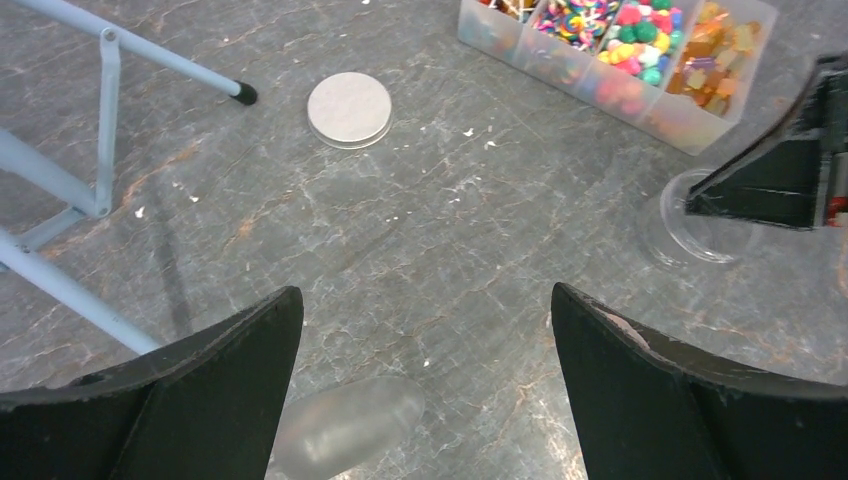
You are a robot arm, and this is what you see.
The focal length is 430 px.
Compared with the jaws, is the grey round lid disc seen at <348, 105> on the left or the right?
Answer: Left
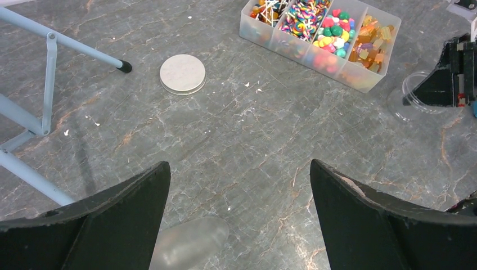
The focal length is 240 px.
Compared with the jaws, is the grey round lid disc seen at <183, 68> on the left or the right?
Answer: Left
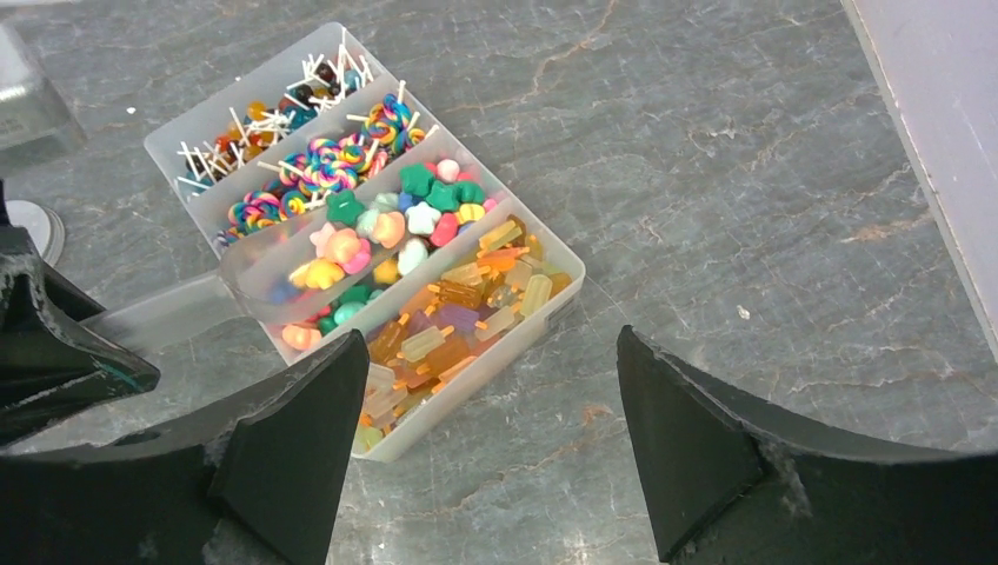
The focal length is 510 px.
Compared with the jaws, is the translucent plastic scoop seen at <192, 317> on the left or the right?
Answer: Left
